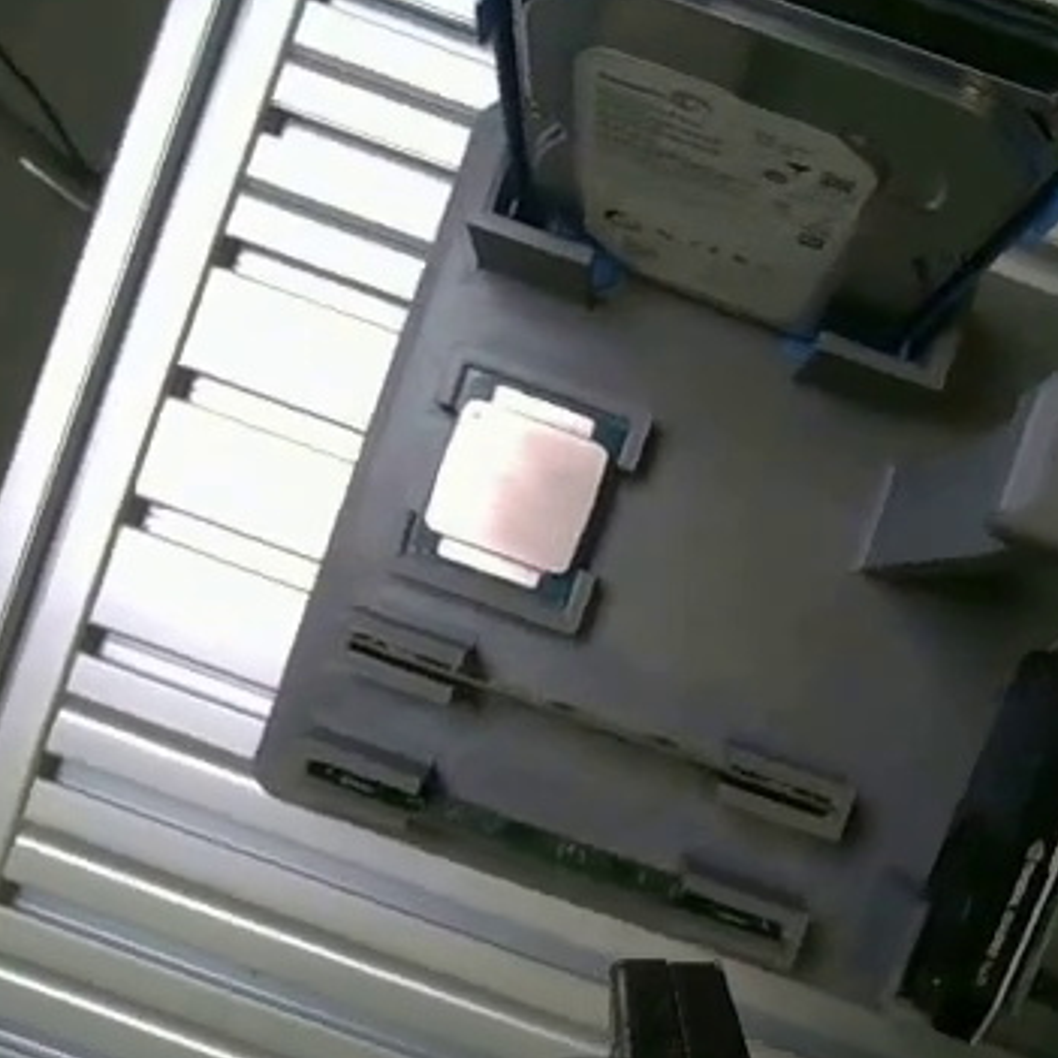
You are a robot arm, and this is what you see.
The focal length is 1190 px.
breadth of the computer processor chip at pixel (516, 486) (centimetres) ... 4
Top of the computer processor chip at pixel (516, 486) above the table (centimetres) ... 2
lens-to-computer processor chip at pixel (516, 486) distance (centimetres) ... 32
